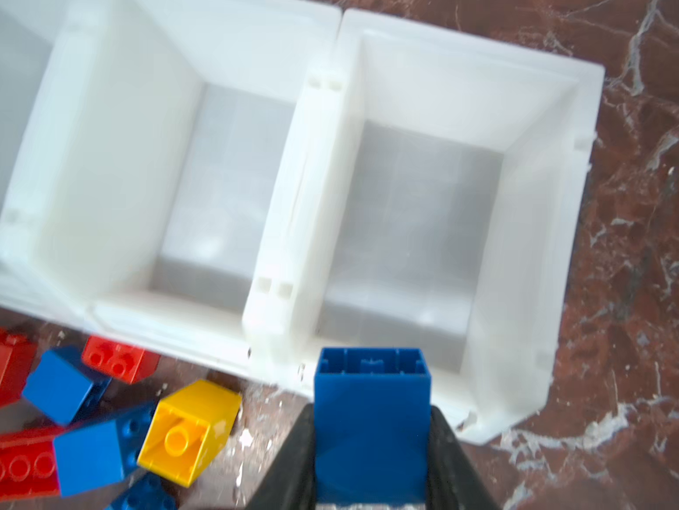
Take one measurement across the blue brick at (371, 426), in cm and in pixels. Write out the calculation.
Real size: about 3.0 cm
Edge pixels: (315, 426), (429, 427)
Apparent size = sqrt((429 - 315)^2 + (427 - 426)^2) = 114 px
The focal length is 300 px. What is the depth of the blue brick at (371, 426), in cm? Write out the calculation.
Distance = focal length * real size / apparent size = 300 * 3.0 / 114 = 7.9 cm
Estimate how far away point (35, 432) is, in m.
0.194
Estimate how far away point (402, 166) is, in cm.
20.5
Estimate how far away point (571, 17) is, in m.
0.216
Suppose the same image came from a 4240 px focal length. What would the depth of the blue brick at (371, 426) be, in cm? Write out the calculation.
Distance = focal length * real size / apparent size = 4240 * 3.0 / 114 = 111.6 cm
